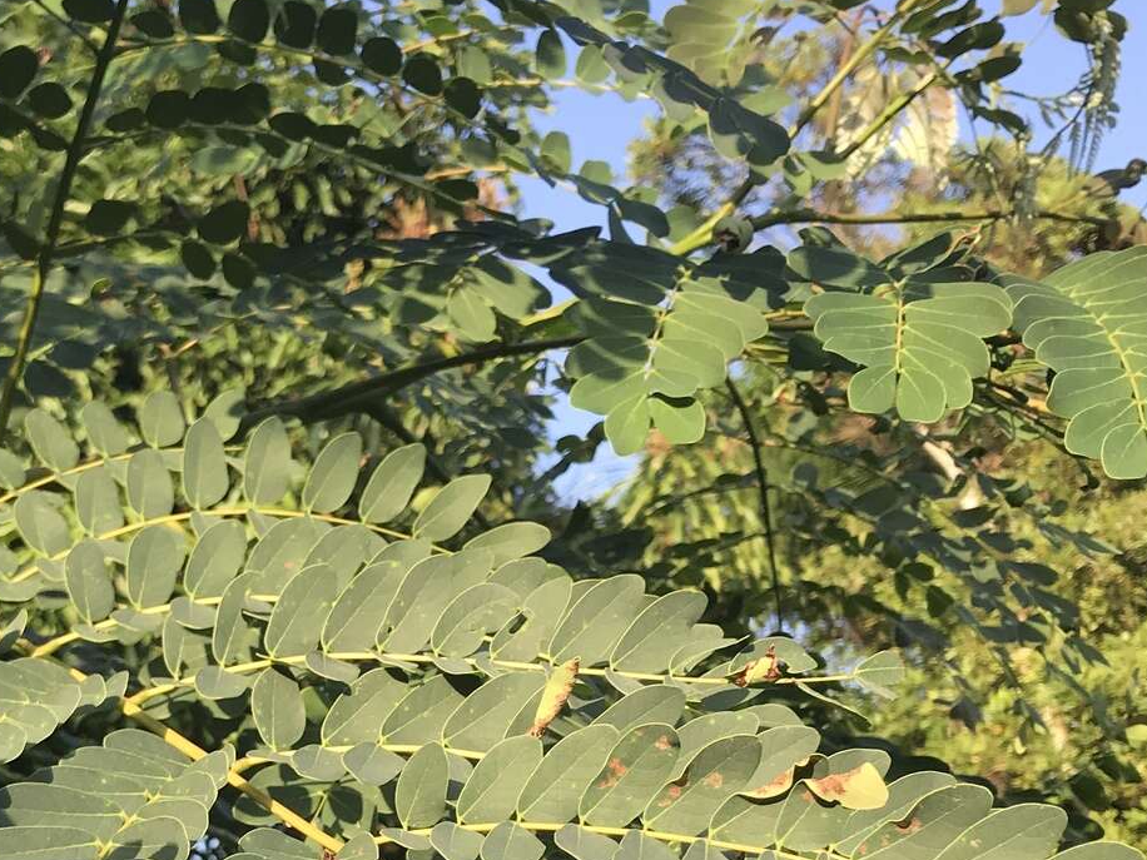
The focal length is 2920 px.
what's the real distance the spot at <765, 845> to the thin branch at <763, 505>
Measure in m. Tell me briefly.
Best guess: 0.424 m.

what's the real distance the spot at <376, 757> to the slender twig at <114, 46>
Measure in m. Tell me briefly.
Best guess: 0.291 m.

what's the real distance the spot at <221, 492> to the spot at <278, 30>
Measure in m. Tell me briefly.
Best guess: 0.177 m.

